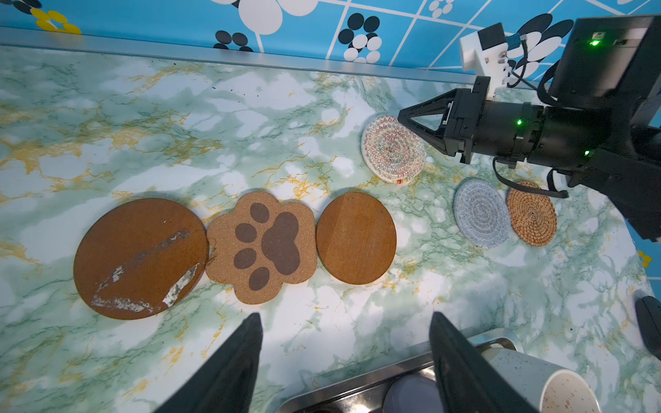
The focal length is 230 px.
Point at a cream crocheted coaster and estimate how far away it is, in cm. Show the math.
Position in the image: (391, 152)
Edge pixels: (364, 128), (418, 173)
Size in the image = sqrt((418 - 364)**2 + (173 - 128)**2) = 70 px
Real size ~ 10.4 cm
Distance = focal length * real size / size in the image = 230 * 10.4 / 70 = 34.2 cm
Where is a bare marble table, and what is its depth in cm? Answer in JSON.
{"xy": [107, 125], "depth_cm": 26.0}
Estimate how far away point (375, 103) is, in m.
0.37
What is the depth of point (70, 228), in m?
0.23
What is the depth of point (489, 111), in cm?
25.0
